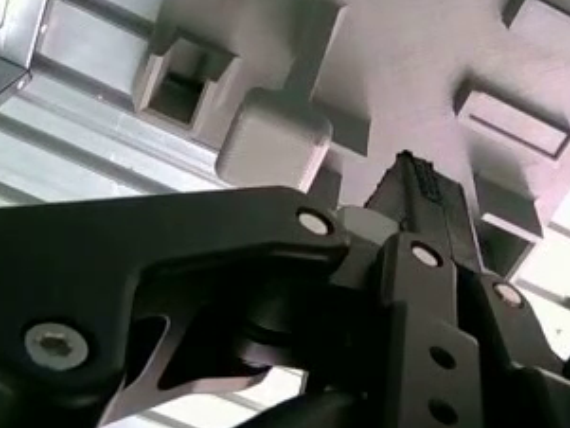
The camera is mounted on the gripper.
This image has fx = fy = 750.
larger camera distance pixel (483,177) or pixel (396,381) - Pixel (483,177)
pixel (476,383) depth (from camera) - 90 mm
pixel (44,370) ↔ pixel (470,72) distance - 307 mm
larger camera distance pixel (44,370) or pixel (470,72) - Pixel (470,72)
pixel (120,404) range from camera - 94 mm
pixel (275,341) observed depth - 112 mm
